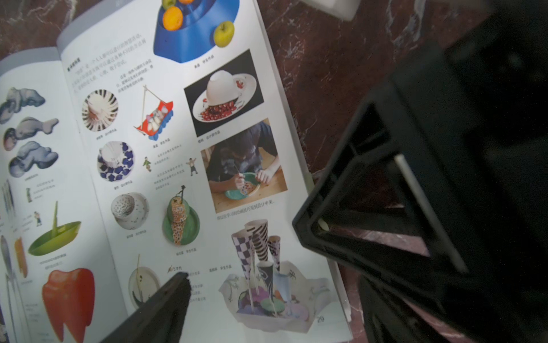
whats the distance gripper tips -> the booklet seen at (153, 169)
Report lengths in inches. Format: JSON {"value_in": 4.9}
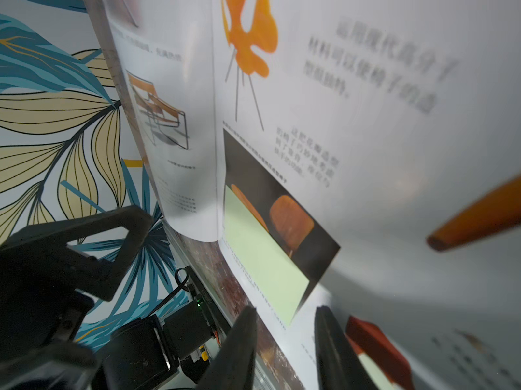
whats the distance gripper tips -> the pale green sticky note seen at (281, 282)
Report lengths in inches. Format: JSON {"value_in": 1.1}
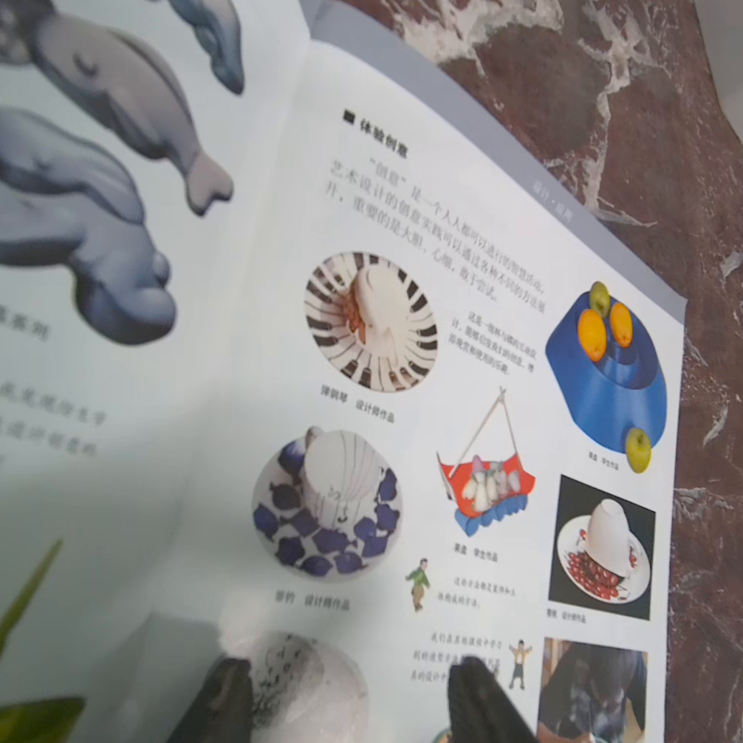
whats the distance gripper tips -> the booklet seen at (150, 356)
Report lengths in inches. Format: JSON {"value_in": 2.7}
